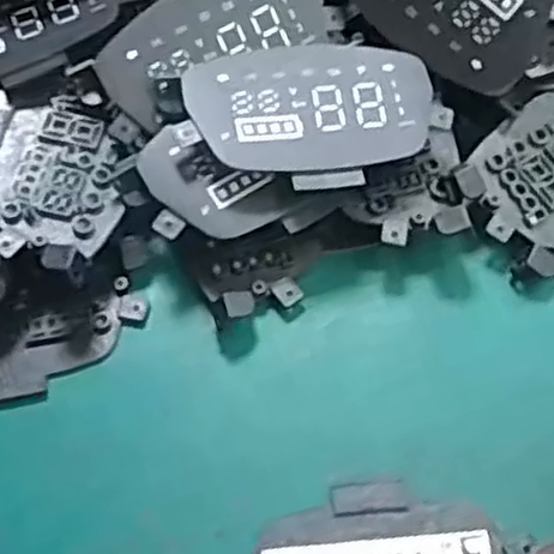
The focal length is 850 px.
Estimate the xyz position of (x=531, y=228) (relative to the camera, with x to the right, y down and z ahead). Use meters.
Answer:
(0.108, -0.021, 0.358)

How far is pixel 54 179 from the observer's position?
34.8cm

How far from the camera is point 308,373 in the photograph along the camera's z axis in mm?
350

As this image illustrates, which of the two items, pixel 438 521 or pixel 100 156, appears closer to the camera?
pixel 438 521

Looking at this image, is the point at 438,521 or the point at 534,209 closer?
the point at 438,521

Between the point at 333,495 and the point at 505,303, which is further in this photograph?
the point at 505,303

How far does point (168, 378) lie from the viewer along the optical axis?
0.35 meters

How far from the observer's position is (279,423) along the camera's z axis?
0.34 metres

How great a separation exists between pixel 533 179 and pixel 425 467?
132mm

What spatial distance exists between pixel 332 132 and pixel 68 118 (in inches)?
4.50

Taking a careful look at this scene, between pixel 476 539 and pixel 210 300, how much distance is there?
5.41 inches

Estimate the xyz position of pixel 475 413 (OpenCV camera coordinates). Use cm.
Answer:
(7.8, 5.4, 33.7)

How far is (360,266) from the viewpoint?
14.35 inches

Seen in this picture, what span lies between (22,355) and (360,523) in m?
0.15

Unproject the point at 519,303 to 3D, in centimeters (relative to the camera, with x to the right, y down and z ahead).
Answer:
(10.2, 1.1, 35.7)

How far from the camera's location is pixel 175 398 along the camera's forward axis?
346 millimetres

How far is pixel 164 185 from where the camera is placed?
13.43 inches

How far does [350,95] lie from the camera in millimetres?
351

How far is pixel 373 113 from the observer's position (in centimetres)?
34.8

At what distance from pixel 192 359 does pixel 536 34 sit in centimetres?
19.7

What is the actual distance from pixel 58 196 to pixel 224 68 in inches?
3.40
